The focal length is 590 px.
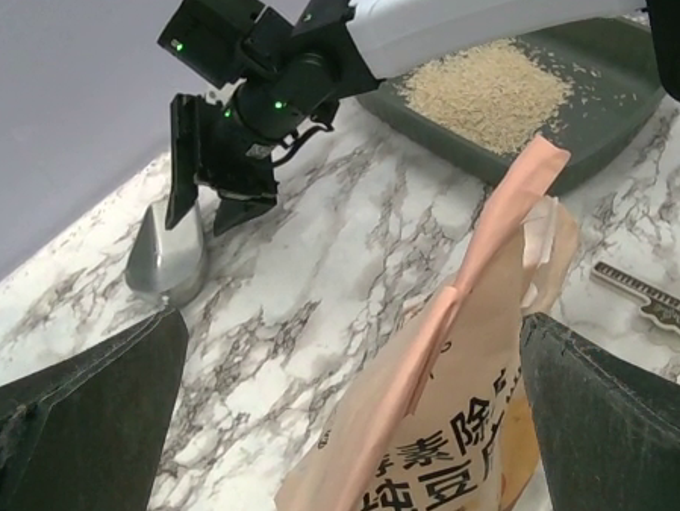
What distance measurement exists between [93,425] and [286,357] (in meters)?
0.44

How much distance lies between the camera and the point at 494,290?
249 millimetres

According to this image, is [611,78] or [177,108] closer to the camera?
[177,108]

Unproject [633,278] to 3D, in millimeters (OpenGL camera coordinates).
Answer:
(255, -20, -499)

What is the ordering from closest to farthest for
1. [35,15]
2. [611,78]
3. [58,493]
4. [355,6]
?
[58,493], [355,6], [35,15], [611,78]

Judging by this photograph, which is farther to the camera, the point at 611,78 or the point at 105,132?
the point at 105,132

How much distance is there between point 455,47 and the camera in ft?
1.26

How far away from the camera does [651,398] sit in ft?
0.29

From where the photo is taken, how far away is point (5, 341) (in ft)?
2.06

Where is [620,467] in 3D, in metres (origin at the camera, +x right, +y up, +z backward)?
(0.043, -0.033, -0.088)

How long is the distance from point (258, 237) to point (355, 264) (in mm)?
118

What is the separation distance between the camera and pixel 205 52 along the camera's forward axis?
0.45 metres

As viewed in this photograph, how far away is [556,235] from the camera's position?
13.31 inches

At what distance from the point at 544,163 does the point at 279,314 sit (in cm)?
39.5

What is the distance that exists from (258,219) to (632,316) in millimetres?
387

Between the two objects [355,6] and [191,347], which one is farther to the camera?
[191,347]

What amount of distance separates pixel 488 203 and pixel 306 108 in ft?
0.90

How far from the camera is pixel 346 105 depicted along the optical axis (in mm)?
742

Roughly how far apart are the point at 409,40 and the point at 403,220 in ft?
0.79

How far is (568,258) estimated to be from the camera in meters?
0.35

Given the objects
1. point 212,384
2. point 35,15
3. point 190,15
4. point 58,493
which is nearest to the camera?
point 58,493

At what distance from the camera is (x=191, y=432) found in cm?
51.5

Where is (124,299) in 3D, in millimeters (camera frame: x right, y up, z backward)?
(-222, -45, -626)
